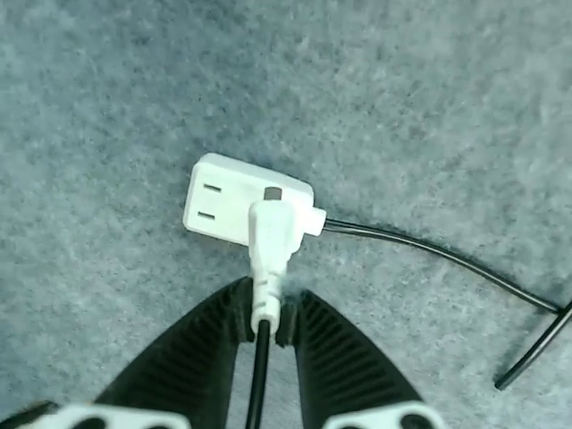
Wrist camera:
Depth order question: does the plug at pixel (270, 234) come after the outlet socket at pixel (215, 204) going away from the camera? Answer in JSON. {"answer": false}
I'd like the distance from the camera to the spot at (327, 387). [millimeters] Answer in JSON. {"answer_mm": 89}
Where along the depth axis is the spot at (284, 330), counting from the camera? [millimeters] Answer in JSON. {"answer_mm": 119}
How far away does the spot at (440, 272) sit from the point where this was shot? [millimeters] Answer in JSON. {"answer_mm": 182}
